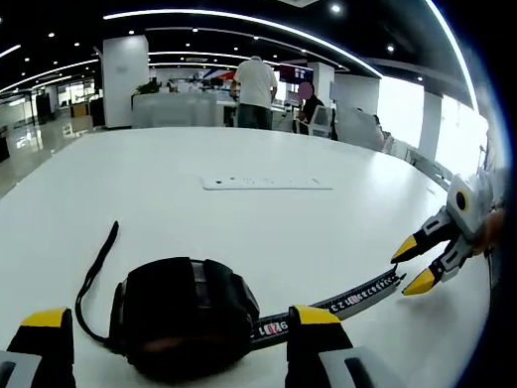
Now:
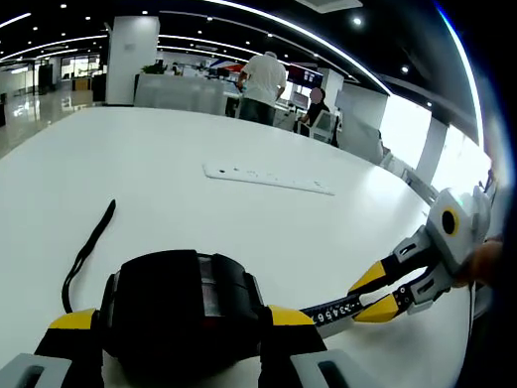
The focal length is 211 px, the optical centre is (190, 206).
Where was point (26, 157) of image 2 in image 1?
[32, 188]
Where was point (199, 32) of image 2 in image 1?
[188, 44]
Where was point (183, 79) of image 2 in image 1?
[177, 95]
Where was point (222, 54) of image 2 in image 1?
[213, 63]
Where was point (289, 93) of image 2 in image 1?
[283, 93]
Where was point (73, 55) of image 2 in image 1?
[68, 82]
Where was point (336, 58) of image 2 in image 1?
[324, 50]
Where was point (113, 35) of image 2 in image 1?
[104, 58]
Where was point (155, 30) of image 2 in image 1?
[144, 48]
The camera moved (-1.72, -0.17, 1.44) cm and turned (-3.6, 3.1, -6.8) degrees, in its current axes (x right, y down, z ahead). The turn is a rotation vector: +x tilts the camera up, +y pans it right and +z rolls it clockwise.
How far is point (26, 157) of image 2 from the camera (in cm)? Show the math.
Same point in image 1: (32, 188)
Lens distortion: too large to triangulate
Depth by eye ≈ 32.8 cm
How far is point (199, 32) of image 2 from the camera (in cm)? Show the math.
Same point in image 1: (188, 44)
Lens distortion: too large to triangulate
Depth by eye ≈ 463.5 cm
